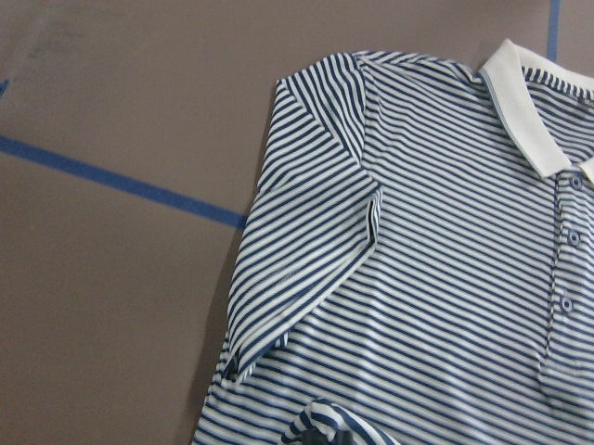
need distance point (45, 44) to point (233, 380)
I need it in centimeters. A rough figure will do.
26 centimeters
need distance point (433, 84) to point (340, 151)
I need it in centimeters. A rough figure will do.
11 centimeters
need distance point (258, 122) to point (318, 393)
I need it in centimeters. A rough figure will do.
19 centimeters
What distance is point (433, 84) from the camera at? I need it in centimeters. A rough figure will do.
35 centimeters
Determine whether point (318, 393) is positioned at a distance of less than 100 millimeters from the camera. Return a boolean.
False
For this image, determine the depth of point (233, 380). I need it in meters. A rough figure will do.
0.25 meters
